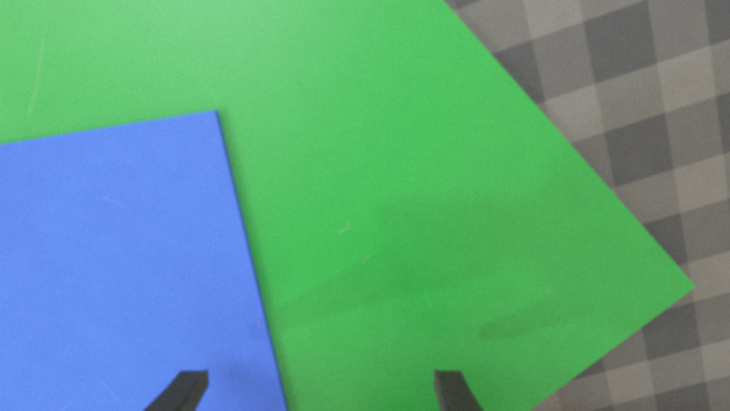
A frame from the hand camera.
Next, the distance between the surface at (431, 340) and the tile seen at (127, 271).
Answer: 9.0 cm
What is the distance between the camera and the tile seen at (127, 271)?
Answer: 11.5 cm
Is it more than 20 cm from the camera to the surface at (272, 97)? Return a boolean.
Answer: false
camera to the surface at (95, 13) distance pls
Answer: 10.0 cm
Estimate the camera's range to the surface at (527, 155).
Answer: 10.7 cm
